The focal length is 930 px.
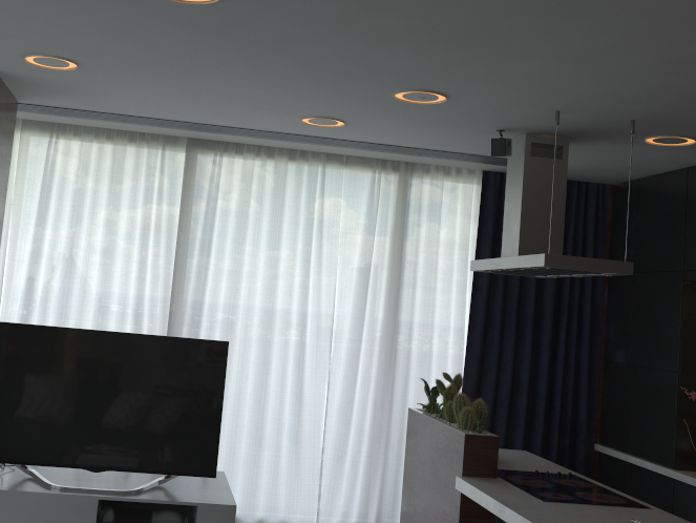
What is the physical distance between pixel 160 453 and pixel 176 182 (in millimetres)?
2066

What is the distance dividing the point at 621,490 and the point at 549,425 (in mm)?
629

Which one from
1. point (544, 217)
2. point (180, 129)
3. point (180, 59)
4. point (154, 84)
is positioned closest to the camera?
point (180, 59)

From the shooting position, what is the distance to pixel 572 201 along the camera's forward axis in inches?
261

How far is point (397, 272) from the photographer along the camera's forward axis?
639cm

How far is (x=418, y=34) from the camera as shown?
3431 millimetres

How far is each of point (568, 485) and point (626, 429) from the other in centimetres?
171

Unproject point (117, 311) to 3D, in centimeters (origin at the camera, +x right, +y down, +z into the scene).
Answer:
(-153, 33, 609)

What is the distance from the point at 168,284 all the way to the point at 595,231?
9.91 feet

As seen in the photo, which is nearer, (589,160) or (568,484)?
(568,484)

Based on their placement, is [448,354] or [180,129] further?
[448,354]

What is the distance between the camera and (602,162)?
582 centimetres

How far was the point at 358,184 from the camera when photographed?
6.39 meters

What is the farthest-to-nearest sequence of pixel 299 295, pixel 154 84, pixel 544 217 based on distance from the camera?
pixel 299 295, pixel 544 217, pixel 154 84

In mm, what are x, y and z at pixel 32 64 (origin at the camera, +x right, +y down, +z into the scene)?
(-1519, -945, 4316)

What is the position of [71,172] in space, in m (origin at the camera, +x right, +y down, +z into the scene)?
(-1.85, -0.59, 6.07)

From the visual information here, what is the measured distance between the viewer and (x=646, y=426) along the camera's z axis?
19.6ft

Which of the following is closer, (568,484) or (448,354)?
(568,484)

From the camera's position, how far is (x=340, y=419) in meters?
6.33

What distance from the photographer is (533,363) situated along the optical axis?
6603 millimetres

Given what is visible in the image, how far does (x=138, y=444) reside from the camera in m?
4.75

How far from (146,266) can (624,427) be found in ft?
10.8

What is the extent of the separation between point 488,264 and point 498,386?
1.58 m
